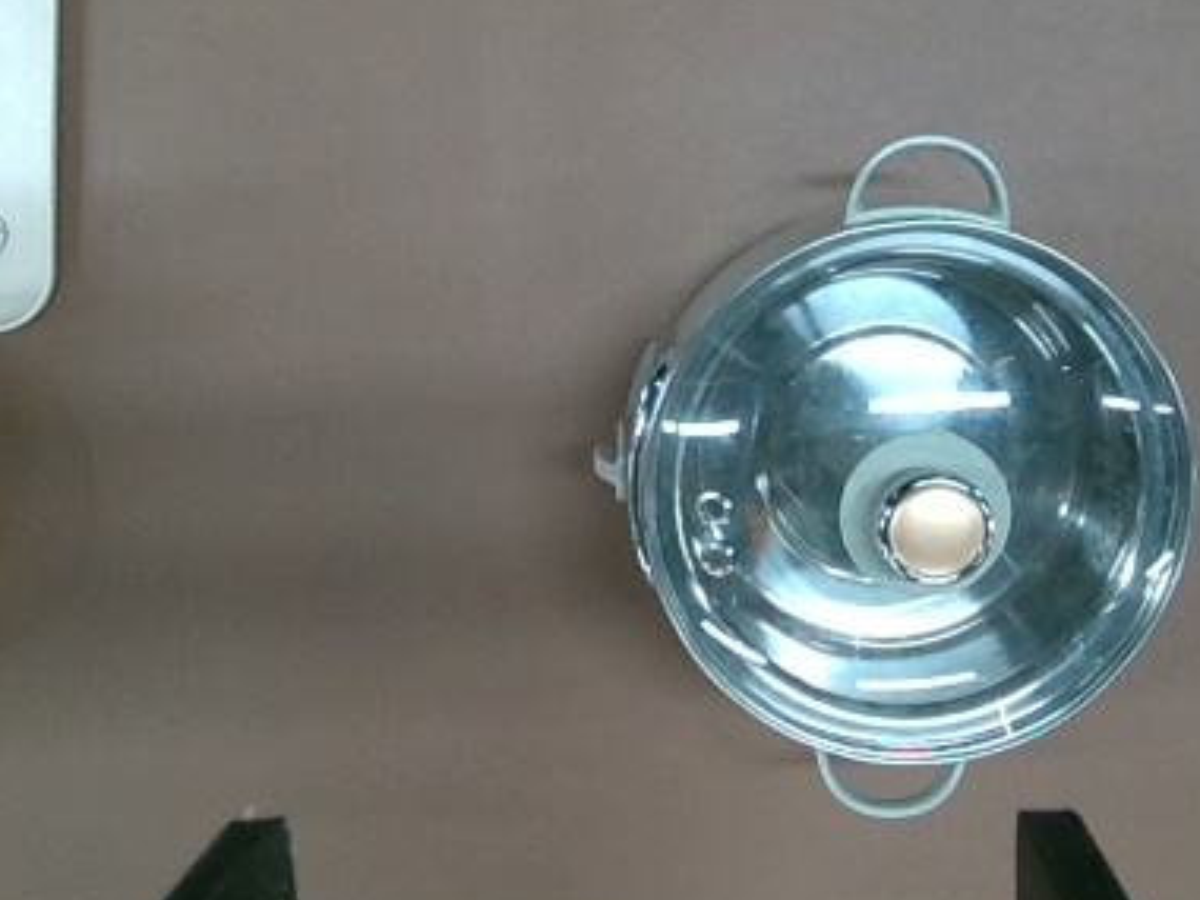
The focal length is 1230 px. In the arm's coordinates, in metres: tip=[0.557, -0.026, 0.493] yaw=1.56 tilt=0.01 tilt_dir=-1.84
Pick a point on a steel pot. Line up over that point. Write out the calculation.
Steel pot: at (901, 456)
Spot straight below the gripper: (716, 414)
Gap right in the picture ≈ 0.077 m
Gap up in the picture ≈ -0.006 m
Picture right, in the arm's axes = (cos(yaw), sin(yaw)) = (cos(1.56), sin(1.56)) = (0.011, 1.000)
Picture up, in the arm's axes = (-sin(yaw), cos(yaw)) = (-1.000, 0.011)
Move = gap right × picture right + gap up × picture up = 0.077 × (0.011, 1.000) + (-0.006) × (-1.000, 0.011) = (0.007, 0.077) m
Goal = tip + move = (0.557, -0.026) + (0.007, 0.077) = (0.564, 0.051) m
Length of the move = √(0.007² + 0.077²) = 0.077 m
Already lined up (within 0.02 m)? 0.077 ≥ 0.02, so no
